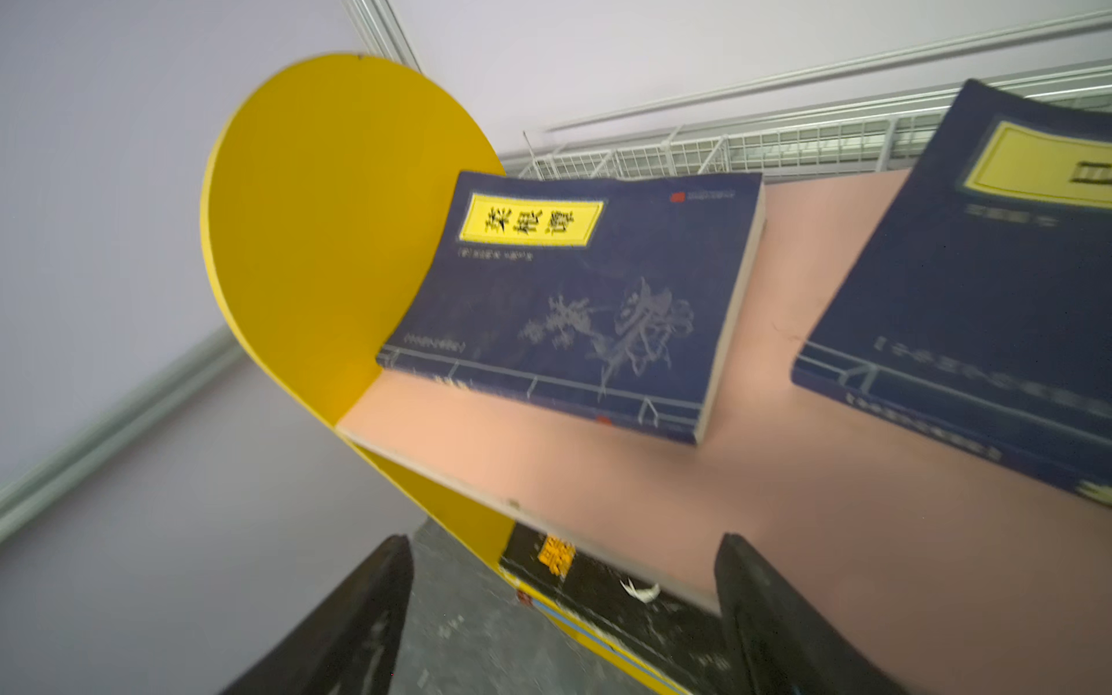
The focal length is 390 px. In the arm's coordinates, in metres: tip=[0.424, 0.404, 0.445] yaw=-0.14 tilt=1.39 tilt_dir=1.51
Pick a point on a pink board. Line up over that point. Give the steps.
Pink board: at (951, 560)
Where the gripper would land: (590, 597)
Error right in the image ≈ 0.084 m
Error up in the image ≈ -0.004 m
Image right, in the arm's axes = (cos(yaw), sin(yaw)) = (cos(-0.14), sin(-0.14)) = (0.990, -0.140)
Image up, in the arm's axes = (-sin(yaw), cos(yaw)) = (0.140, 0.990)
Move = error right × image right + error up × image up = 0.084 × (0.990, -0.140) + (-0.004) × (0.140, 0.990) = (0.083, -0.016) m
Goal = tip + move = (0.424, 0.404) + (0.083, -0.016) = (0.507, 0.388) m
Distance to move = √(0.083² + (-0.016)²) = 0.085 m
Lined up already (within 0.02 m)? 0.085 ≥ 0.02, so no
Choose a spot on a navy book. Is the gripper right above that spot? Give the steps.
Navy book: at (573, 310)
Where the gripper would land: (590, 597)
Error right in the image ≈ 0.004 m
Error up in the image ≈ 0.106 m
Image right, in the arm's axes = (cos(yaw), sin(yaw)) = (cos(-0.14), sin(-0.14)) = (0.990, -0.140)
Image up, in the arm's axes = (-sin(yaw), cos(yaw)) = (0.140, 0.990)
Move = error right × image right + error up × image up = 0.004 × (0.990, -0.140) + 0.106 × (0.140, 0.990) = (0.019, 0.104) m
Goal = tip + move = (0.424, 0.404) + (0.019, 0.104) = (0.443, 0.508) m
Distance to move = √(0.019² + 0.104²) = 0.106 m
Lined up (within 0.02 m)? 0.106 ≥ 0.02, so no
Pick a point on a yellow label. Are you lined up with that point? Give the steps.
Yellow label: at (504, 220)
Where the gripper would land: (590, 597)
Error right in the image ≈ -0.030 m
Error up in the image ≈ 0.186 m
Image right, in the arm's axes = (cos(yaw), sin(yaw)) = (cos(-0.14), sin(-0.14)) = (0.990, -0.140)
Image up, in the arm's axes = (-sin(yaw), cos(yaw)) = (0.140, 0.990)
Move = error right × image right + error up × image up = -0.030 × (0.990, -0.140) + 0.186 × (0.140, 0.990) = (-0.004, 0.188) m
Goal = tip + move = (0.424, 0.404) + (-0.004, 0.188) = (0.420, 0.592) m
Distance to move = √((-0.004)² + 0.188²) = 0.188 m
Lined up (within 0.02 m)? 0.188 ≥ 0.02, so no
